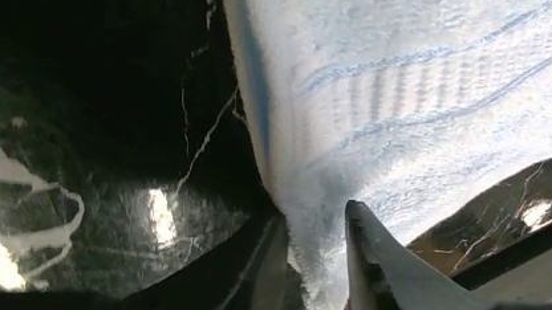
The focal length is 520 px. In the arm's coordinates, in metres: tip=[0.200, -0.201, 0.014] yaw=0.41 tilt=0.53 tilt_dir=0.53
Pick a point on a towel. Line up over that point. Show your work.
Towel: at (466, 3)
Going straight down, the gripper lands at: (312, 213)
Gap right in the picture ≈ 0.040 m
Gap up in the picture ≈ 0.058 m
Picture right, in the arm's axes = (cos(yaw), sin(yaw)) = (cos(0.41), sin(0.41)) = (0.917, 0.399)
Picture up, in the arm's axes = (-sin(yaw), cos(yaw)) = (-0.399, 0.917)
Move = gap right * picture right + gap up * picture up = 0.040 * (0.917, 0.399) + 0.058 * (-0.399, 0.917) = (0.014, 0.069) m
New position = tip + move = (0.200, -0.201) + (0.014, 0.069) = (0.214, -0.132) m
Length of the move = sqrt(0.014^2 + 0.069^2) = 0.070 m
Lined up before moving (within 0.02 m)? 0.070 >= 0.02, so no
